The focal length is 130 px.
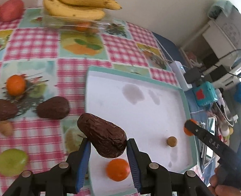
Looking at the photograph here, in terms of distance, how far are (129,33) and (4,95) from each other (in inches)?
16.48

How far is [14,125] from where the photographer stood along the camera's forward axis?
5.73 inches

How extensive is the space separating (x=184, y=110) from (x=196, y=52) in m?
0.57

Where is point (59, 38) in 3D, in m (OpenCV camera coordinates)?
(-0.140, -0.144, 0.255)

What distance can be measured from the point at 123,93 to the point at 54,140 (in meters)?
0.17

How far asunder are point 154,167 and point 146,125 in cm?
20.4

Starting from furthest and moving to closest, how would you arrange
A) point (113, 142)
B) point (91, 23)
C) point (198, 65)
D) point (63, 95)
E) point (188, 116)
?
point (198, 65)
point (188, 116)
point (91, 23)
point (63, 95)
point (113, 142)

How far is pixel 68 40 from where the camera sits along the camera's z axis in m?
0.26

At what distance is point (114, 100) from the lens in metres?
0.25

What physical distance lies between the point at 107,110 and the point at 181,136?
0.749 feet

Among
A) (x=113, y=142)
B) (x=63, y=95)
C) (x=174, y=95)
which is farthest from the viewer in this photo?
(x=174, y=95)

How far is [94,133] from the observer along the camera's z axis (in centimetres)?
10.2

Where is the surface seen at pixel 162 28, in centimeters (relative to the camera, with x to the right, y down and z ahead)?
(20.7, -33.0, 51.6)

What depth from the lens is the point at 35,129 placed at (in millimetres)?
163

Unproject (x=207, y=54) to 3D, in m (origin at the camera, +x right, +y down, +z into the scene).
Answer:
(0.633, -0.318, 0.726)

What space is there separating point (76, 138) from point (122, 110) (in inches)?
4.18

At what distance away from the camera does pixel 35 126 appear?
0.16 m

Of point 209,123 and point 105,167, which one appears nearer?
point 105,167

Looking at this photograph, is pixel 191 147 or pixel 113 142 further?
pixel 191 147

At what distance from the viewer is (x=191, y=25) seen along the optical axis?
1.674 ft

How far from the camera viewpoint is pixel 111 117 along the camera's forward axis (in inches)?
9.25

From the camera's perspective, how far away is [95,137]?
3.99 inches

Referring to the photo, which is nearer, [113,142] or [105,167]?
[113,142]
